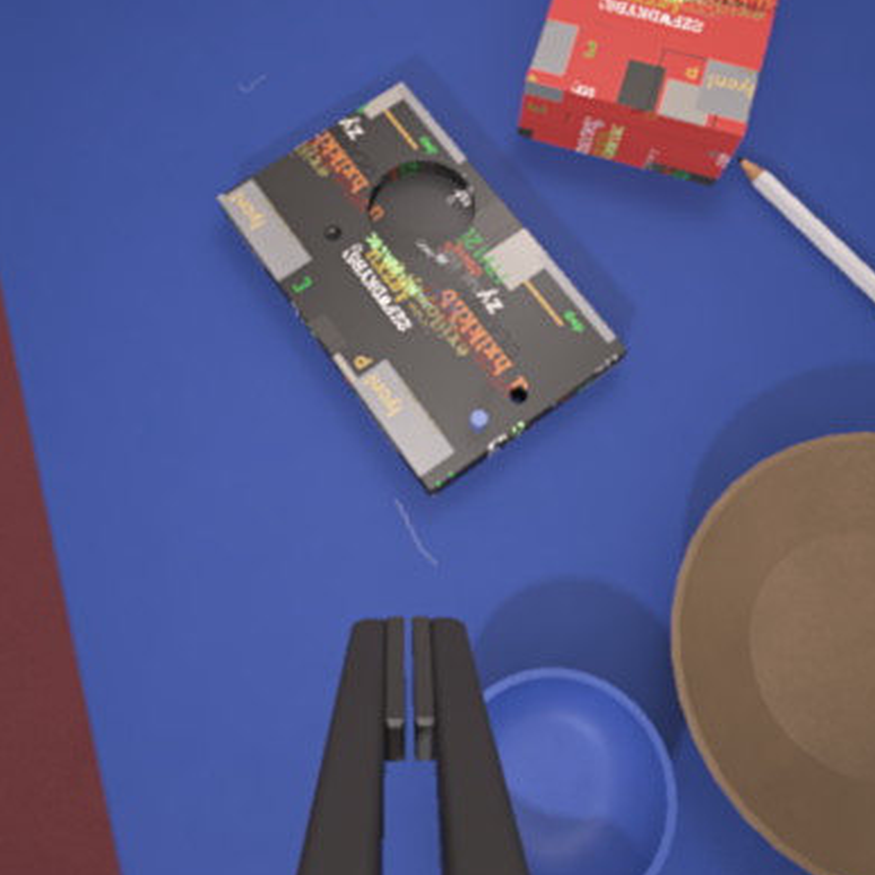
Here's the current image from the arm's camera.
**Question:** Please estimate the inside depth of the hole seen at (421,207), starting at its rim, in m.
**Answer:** Around 0.010 meters

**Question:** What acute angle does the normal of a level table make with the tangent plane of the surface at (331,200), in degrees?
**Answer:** Around 90°

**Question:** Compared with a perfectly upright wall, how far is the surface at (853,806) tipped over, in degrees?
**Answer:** Around 62°

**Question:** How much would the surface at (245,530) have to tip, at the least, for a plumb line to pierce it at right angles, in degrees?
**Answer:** Around 0°

